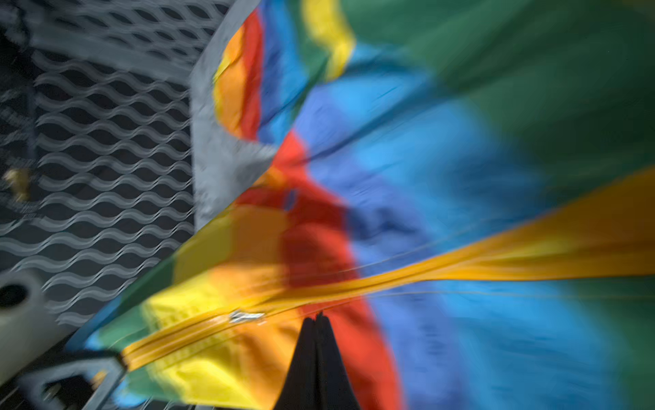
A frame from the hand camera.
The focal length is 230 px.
<question>how much farther is the slider at <246, 316> compared to the point at <386, 247></question>
<answer>It's 27 mm farther away.</answer>
<question>From the camera's point of view, is the point at <269, 351> or the point at <151, 148> farther away?</question>
<answer>It's the point at <151, 148>.</answer>
<question>How far apart are the slider at <246, 316> and the point at <269, 351> in real space, point to point?</question>
<answer>Approximately 33 mm.</answer>
